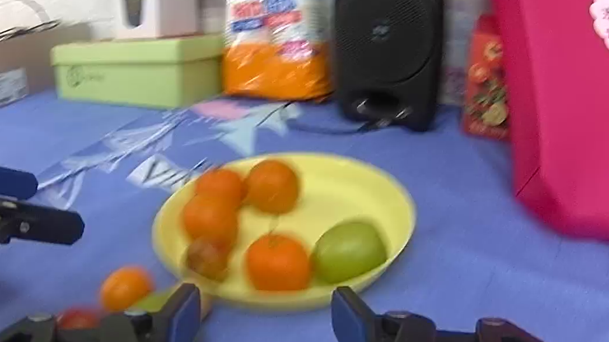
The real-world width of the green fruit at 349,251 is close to 0.046 m.
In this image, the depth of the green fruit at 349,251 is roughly 0.258 m.
